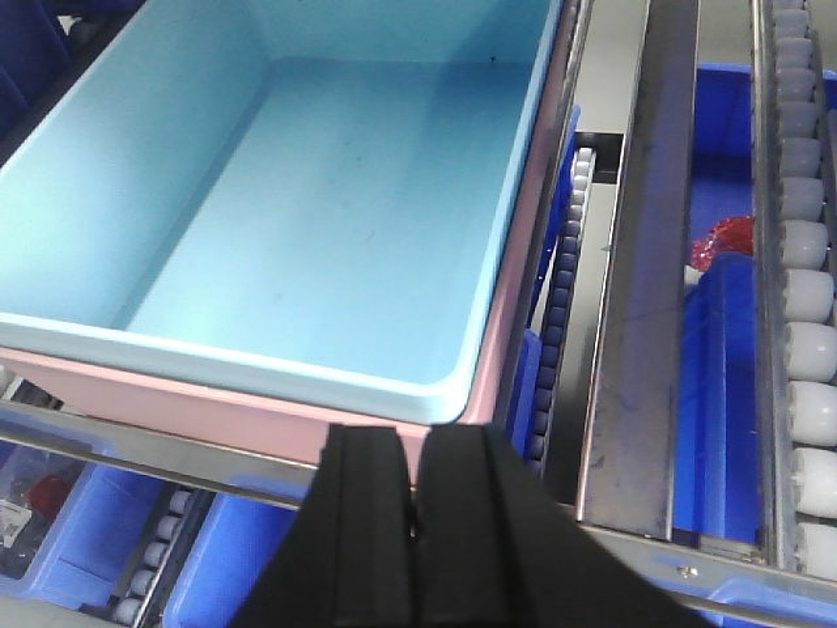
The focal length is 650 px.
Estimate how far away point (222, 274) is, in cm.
41.7
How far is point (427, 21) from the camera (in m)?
0.456
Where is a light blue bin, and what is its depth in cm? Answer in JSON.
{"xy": [263, 203], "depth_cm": 44.4}
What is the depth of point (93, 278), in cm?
38.4
